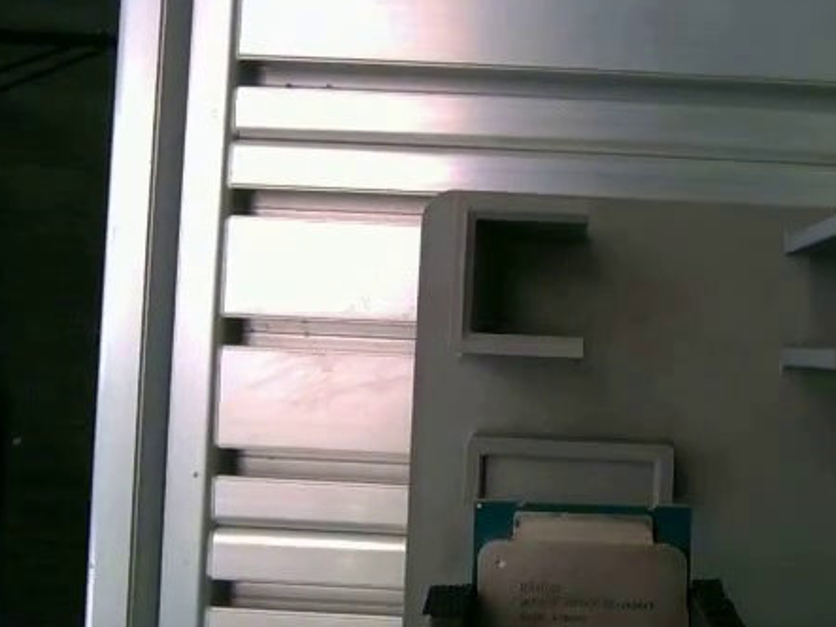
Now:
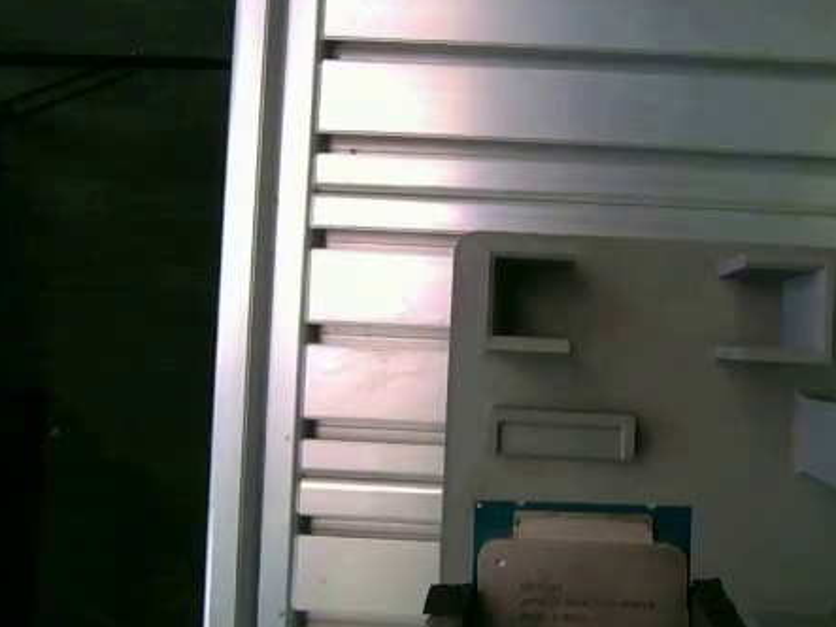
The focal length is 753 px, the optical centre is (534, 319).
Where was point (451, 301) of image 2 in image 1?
[418, 286]
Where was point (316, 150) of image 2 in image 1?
[236, 82]
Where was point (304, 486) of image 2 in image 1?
[218, 539]
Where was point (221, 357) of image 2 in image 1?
[106, 364]
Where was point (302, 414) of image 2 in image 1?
[216, 442]
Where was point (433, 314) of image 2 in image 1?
[394, 305]
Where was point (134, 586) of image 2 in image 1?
hidden
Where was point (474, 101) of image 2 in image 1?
[452, 15]
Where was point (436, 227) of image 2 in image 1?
[400, 187]
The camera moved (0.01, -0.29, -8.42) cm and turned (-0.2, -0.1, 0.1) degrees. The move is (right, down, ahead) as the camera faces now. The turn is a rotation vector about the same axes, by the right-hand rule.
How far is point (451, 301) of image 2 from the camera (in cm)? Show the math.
Match in image 1: (418, 286)
Lens distortion: small
Without the rotation = (418, 286) rotated by (0.2, 0.1, -0.1) degrees = (419, 284)
Disparity in x = 419 - 451 = -32 px
Pixels from centre = 419 - 534 = -115 px
Depth = (focal length * move right - pixels from centre * move ahead) / disparity = (753 * 0.01 - (-115) * (-8.42)) / (-32) = (7.53 - 968.3) / (-32) = -960.77 / (-32) = 30.0 cm
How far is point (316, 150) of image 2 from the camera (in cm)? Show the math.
Match in image 1: (236, 82)
Lens distortion: small
Without the rotation = (236, 82) rotated by (0.2, 0.1, -0.1) degrees = (237, 80)
Disparity in x = 237 - 316 = -79 px
Pixels from centre = 237 - 534 = -297 px
Depth = (focal length * move right - pixels from centre * move ahead) / disparity = (753 * 0.01 - (-297) * (-8.42)) / (-79) = (7.53 - 2500.74) / (-79) = -2493.21 / (-79) = 31.6 cm
